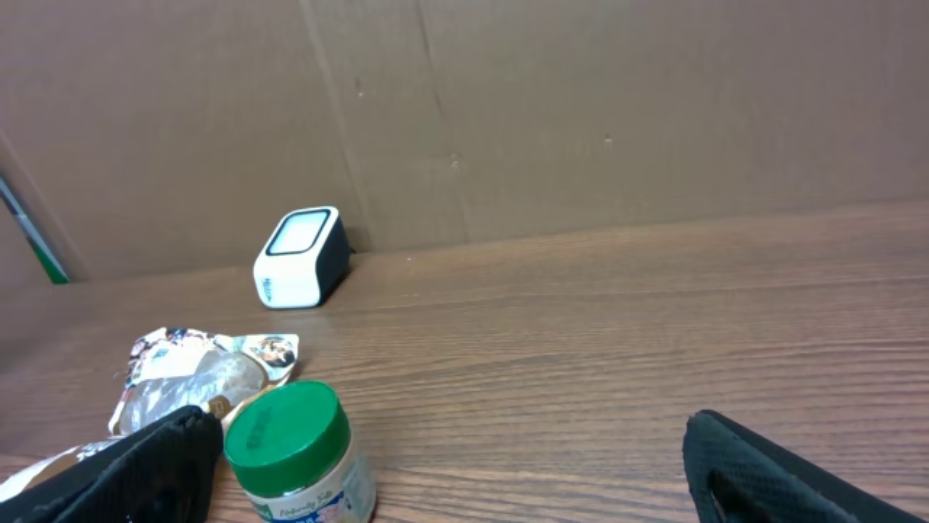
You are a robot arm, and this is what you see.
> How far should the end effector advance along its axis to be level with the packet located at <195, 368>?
About 25.2 cm along the axis.
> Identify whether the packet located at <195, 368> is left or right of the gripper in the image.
My answer: left.
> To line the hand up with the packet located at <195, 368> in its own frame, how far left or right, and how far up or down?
The gripper should go 22.9 cm to the left and 18.0 cm down.
